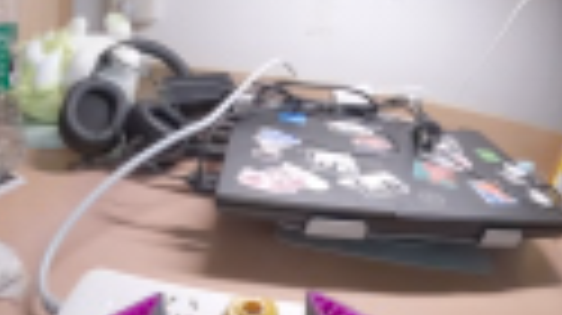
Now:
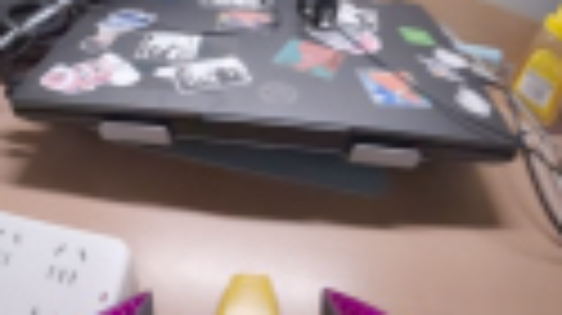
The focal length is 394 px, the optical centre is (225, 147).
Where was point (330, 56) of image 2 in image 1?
[445, 172]
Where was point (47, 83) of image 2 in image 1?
[247, 182]
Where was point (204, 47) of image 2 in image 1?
[359, 164]
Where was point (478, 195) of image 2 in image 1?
[542, 264]
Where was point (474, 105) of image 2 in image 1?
[540, 199]
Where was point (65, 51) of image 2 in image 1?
[242, 157]
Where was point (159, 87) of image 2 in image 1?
[349, 192]
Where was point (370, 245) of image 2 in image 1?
[494, 304]
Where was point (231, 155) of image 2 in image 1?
[383, 251]
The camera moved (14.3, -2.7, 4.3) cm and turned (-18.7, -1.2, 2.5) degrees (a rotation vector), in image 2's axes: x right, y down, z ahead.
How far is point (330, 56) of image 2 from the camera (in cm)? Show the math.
Match in image 1: (445, 172)
Lens distortion: too large to triangulate
Depth ≈ 28.5 cm
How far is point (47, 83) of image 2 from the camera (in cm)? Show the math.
Match in image 1: (247, 182)
Lens distortion: too large to triangulate
Depth ≈ 24.8 cm
